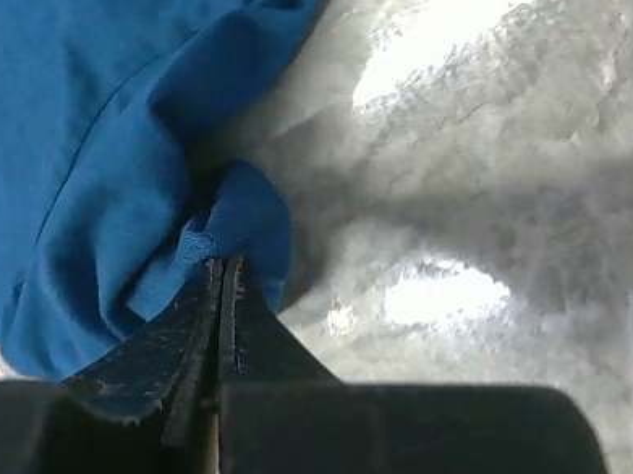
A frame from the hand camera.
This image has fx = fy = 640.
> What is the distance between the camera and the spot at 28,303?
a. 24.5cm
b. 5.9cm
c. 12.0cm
a
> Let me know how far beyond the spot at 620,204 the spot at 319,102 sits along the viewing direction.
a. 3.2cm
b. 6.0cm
a
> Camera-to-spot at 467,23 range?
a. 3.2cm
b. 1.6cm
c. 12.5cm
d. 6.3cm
c
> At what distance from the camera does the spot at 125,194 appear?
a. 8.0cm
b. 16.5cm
b
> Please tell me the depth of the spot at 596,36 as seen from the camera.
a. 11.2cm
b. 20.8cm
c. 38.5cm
a
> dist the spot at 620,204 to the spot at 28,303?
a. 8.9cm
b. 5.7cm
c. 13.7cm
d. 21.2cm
d
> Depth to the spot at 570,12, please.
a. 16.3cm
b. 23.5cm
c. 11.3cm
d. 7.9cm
c
